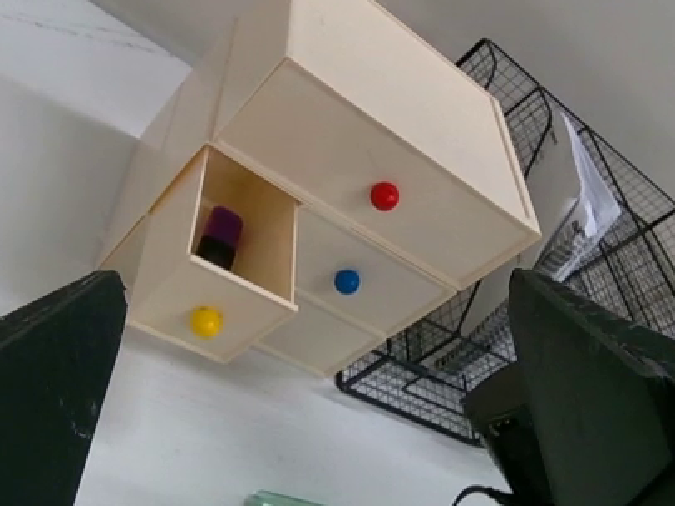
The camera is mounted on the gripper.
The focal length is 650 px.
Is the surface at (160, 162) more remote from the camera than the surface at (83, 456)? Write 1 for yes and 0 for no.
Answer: 1
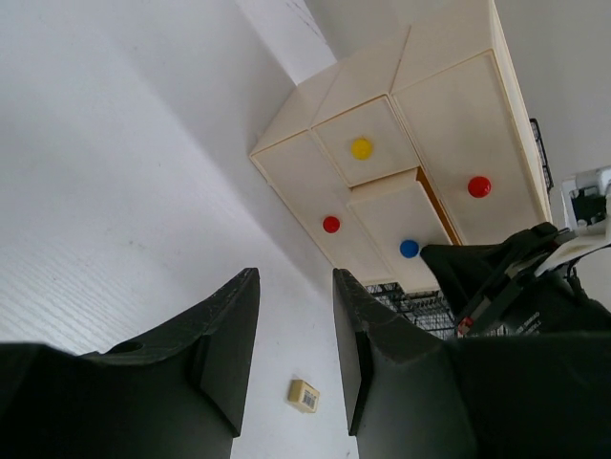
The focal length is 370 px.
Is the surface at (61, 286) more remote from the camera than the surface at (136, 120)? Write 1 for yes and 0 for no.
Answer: 0
